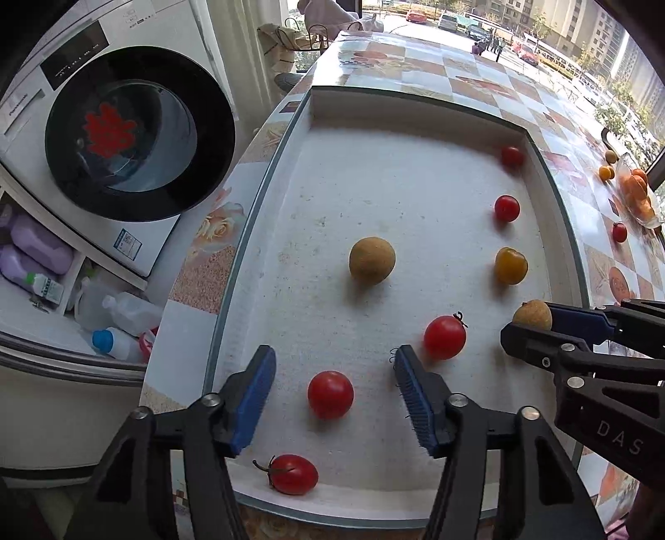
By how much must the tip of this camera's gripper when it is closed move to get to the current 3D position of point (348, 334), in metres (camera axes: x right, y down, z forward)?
(0.007, -0.008, 0.004)

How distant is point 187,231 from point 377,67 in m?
0.817

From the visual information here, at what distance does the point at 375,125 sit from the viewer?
197mm

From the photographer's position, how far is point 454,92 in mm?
233

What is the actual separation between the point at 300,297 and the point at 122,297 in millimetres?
701

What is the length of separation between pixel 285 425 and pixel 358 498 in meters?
0.057

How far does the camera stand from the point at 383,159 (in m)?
0.180

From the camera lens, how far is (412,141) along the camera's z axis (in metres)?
0.188

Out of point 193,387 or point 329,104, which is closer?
point 193,387

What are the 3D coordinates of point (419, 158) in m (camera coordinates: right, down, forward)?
(0.068, -0.101, 0.180)

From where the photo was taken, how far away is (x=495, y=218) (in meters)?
0.159

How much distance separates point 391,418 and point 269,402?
0.065 metres

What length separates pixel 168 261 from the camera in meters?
0.770

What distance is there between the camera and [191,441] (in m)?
0.053

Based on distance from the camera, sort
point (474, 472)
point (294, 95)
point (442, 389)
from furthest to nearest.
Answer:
point (294, 95) > point (442, 389) > point (474, 472)

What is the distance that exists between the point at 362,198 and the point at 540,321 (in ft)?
0.451

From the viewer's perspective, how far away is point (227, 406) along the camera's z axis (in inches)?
2.79

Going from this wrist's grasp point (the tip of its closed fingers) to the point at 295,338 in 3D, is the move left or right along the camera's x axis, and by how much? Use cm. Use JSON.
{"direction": "left", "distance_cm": 2.1}

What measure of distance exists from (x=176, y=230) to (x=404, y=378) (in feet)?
3.199

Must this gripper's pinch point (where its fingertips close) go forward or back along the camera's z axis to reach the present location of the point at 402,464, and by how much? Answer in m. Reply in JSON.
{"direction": "back", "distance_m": 0.022}

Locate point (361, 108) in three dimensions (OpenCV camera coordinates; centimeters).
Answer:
(2.4, -15.7, 19.0)

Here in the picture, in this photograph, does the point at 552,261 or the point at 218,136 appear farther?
the point at 218,136

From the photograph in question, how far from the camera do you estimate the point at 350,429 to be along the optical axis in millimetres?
117

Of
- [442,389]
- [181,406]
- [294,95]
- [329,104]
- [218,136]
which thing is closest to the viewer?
[442,389]

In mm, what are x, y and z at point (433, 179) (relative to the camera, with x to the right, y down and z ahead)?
(74, -79, 172)

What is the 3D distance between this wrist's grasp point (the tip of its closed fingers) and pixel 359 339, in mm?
14

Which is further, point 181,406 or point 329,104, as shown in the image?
point 329,104
